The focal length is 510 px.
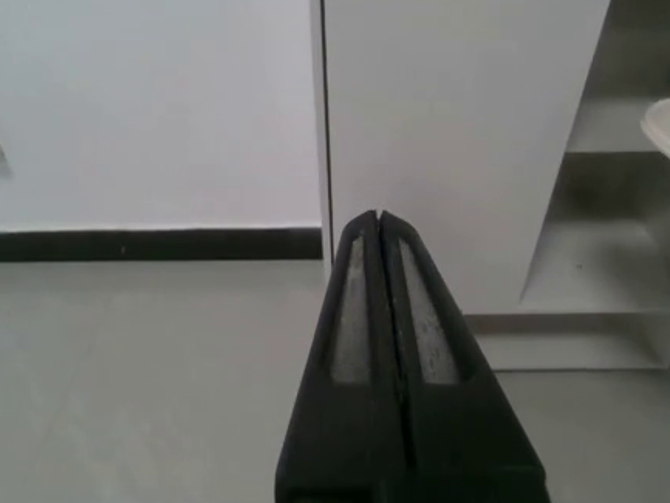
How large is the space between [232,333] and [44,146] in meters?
0.424

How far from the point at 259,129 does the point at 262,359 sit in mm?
358

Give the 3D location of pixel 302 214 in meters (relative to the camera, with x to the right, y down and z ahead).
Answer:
(-0.057, -0.065, 0.879)

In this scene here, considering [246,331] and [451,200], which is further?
[246,331]

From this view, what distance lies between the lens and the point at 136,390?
75.4 centimetres

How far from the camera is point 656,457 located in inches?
27.01

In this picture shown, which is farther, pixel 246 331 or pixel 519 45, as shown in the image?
pixel 246 331

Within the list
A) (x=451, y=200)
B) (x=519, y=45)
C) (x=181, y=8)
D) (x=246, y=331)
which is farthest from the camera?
(x=246, y=331)

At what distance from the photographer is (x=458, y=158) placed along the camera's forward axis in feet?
1.701

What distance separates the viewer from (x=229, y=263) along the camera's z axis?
91.5cm

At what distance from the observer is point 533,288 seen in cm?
69.9

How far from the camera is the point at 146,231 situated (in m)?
0.889

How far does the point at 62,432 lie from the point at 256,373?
0.921 feet

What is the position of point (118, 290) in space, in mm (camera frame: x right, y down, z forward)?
(-380, 67, 883)

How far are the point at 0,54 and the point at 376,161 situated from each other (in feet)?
1.933

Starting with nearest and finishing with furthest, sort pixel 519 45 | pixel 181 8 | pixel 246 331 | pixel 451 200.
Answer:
pixel 519 45
pixel 451 200
pixel 181 8
pixel 246 331

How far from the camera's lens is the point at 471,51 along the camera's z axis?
0.449 metres

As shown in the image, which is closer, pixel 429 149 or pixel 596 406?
pixel 429 149

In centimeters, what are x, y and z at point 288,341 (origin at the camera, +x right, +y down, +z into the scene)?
(-7.5, 14.3, 80.7)

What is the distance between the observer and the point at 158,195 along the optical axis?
0.856 meters

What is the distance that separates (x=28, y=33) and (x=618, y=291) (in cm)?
90.0

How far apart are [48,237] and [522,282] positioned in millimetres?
794

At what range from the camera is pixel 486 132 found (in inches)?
19.71
